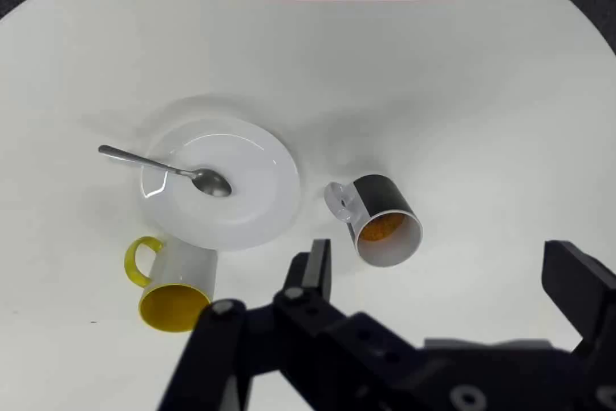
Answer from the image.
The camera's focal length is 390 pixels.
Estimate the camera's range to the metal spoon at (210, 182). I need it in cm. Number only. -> 48.8
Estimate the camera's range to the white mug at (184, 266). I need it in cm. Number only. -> 48.3
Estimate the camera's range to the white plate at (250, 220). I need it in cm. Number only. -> 53.7
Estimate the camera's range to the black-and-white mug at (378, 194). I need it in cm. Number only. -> 49.6
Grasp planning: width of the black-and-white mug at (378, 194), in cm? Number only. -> 8.2
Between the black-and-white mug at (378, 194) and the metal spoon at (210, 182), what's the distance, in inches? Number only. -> 8.3
